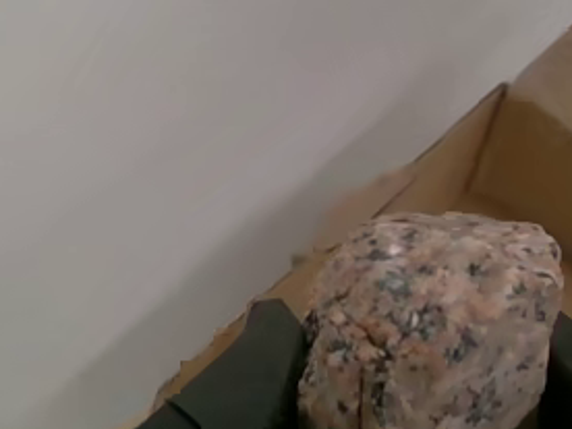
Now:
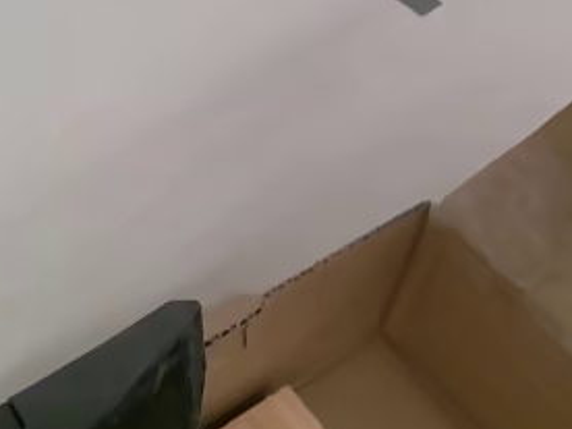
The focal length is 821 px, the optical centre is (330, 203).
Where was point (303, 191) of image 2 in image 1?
[415, 131]
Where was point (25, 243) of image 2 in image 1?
[192, 193]
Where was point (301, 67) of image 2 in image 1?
[400, 17]
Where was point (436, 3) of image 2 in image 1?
out of view
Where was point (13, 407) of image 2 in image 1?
on the gripper
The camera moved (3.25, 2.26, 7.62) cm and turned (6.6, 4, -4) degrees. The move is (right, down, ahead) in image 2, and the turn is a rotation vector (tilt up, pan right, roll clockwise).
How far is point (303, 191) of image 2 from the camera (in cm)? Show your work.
Same point in image 1: (415, 131)
Lens distortion: small
Corrected for the turn = (415, 131) rotated by (-6.6, -4, 4) degrees = (359, 230)
Parallax in x = 359 - 303 = 56 px
Pixels from centre = 359 - 330 = 29 px
Depth = (focal length · move right - pixels from centre · move ahead) / parallax = (821 · 3.25 - 29 · 7.62) / 56 = (2668.25 - 220.98) / 56 = 2447.27 / 56 = 43.7 cm
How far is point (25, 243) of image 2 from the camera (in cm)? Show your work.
Same point in image 1: (192, 193)
Lens distortion: small
Corrected for the turn = (192, 193) rotated by (-6.6, -4, 4) degrees = (129, 277)
Parallax in x = 129 - 25 = 104 px
Pixels from centre = 129 - 330 = -201 px
Depth = (focal length · move right - pixels from centre · move ahead) / parallax = (821 · 3.25 - (-201) · 7.62) / 104 = (2668.25 - (-1531.62)) / 104 = 4199.87 / 104 = 40.4 cm
